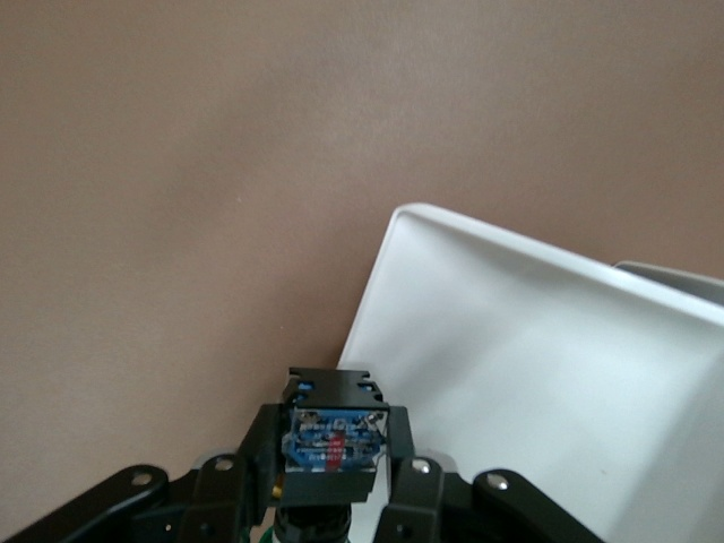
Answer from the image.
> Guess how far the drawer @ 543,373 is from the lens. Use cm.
~19.6 centimeters
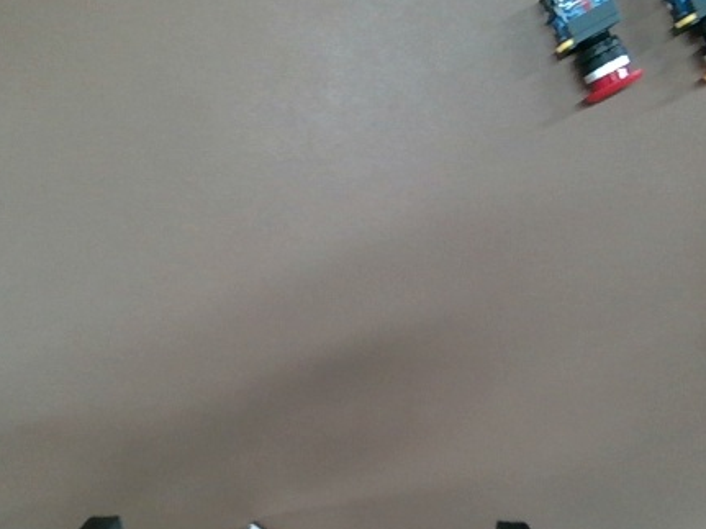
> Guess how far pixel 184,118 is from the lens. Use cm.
~45.4 centimeters
